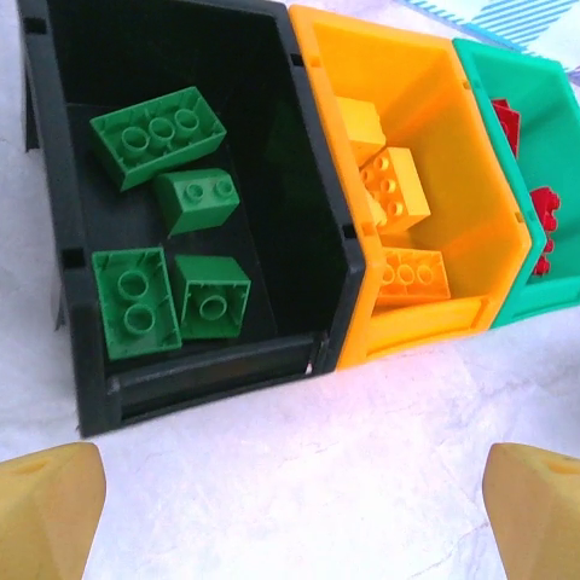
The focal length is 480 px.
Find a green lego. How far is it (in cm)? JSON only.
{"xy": [143, 139], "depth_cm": 23.8}
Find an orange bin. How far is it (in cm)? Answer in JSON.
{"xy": [409, 73], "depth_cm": 30.2}
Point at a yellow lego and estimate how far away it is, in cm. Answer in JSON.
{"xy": [389, 175], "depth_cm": 30.6}
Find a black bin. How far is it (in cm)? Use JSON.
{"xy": [99, 57], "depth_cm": 22.5}
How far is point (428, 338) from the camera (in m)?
0.271
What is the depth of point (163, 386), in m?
0.189
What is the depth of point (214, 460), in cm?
23.1
